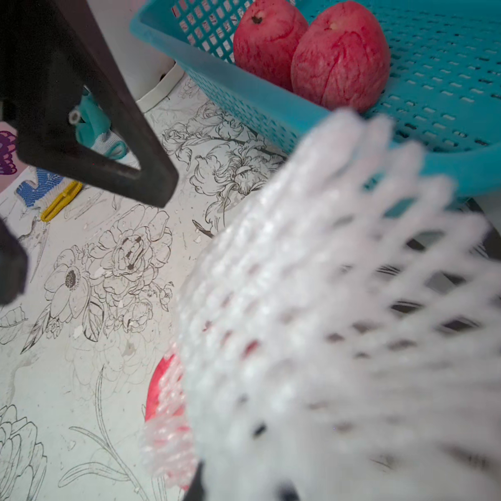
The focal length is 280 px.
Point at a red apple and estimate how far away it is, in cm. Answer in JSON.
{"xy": [342, 58], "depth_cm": 19.7}
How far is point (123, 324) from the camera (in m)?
0.250
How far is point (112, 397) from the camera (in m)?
0.221
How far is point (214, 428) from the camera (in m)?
0.075
